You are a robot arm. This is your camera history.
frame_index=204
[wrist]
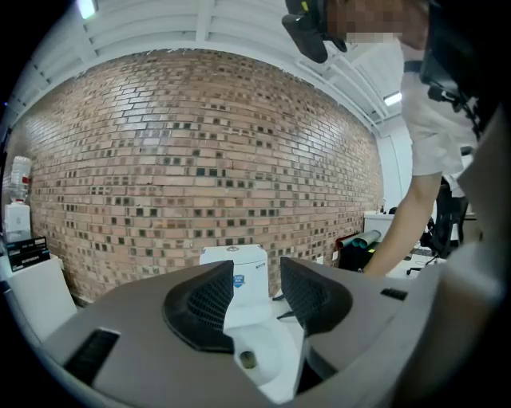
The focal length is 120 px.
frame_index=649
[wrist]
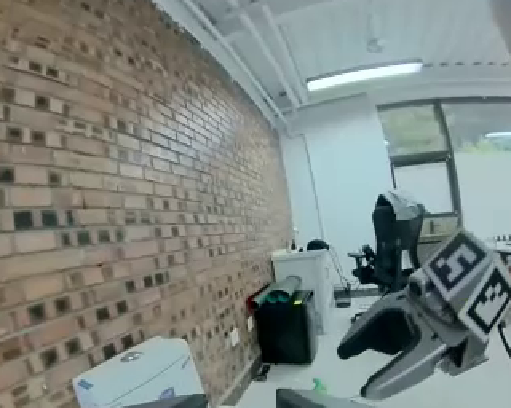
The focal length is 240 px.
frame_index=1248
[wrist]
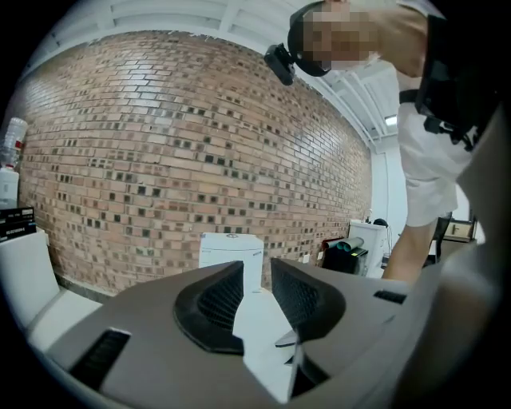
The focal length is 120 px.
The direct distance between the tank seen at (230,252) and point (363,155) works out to 112 inches.
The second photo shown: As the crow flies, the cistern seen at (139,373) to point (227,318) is 34 inches.
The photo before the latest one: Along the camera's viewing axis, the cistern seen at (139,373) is 18 inches out.
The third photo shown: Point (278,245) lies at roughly 38 inches from the camera.
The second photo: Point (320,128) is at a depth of 137 inches.
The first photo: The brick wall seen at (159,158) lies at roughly 23 inches from the camera.
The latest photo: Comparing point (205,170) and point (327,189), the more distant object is point (327,189).
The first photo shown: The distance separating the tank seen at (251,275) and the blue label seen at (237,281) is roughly 3 inches.
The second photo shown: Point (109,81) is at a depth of 34 inches.
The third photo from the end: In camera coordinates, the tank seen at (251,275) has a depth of 22 inches.
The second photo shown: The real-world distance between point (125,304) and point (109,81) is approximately 34 inches.
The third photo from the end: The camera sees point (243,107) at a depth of 31 inches.
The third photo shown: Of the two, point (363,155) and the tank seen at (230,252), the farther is point (363,155).
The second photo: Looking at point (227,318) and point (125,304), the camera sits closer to point (125,304).
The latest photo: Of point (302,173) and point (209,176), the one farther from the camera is point (302,173).
